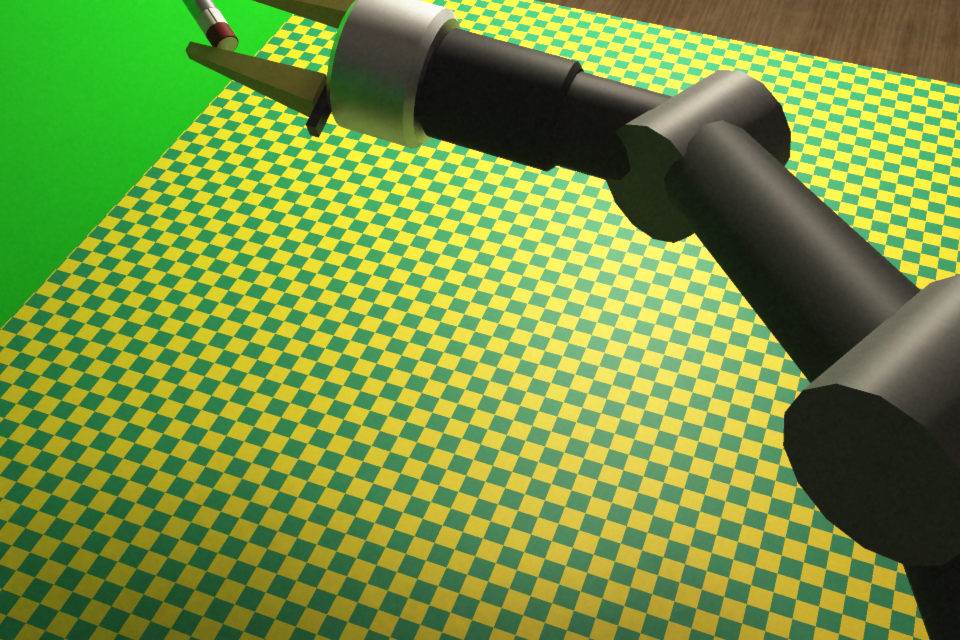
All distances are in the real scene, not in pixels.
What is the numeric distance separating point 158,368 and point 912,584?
497 millimetres

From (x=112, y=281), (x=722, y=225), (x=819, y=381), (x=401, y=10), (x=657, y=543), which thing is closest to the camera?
(x=819, y=381)

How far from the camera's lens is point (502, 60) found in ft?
1.838

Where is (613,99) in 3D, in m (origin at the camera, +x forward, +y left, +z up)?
(0.552, -0.067, 0.111)

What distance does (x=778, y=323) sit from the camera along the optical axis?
0.407 meters

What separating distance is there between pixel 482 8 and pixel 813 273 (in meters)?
0.686

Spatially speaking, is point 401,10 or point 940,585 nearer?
point 940,585

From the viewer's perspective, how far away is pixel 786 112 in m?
0.904

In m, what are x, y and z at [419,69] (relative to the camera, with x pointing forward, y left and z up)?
(0.559, 0.031, 0.128)

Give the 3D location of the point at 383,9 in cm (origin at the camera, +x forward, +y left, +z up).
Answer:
(56.8, 5.0, 16.1)

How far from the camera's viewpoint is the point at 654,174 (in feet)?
1.781

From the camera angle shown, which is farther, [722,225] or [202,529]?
[202,529]

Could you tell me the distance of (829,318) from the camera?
0.376 metres

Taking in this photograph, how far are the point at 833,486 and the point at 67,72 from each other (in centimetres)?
58.7

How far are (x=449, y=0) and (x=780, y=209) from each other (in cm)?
65.4

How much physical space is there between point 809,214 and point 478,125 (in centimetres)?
19.6

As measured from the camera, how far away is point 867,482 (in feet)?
1.100

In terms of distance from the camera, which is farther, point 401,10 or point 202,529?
point 202,529

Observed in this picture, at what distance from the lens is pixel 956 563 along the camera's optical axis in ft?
1.118

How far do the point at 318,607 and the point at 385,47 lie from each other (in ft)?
0.982

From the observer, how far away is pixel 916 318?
0.342 m

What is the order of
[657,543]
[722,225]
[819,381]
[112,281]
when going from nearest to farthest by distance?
[819,381] < [722,225] < [657,543] < [112,281]

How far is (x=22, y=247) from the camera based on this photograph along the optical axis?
73.5cm
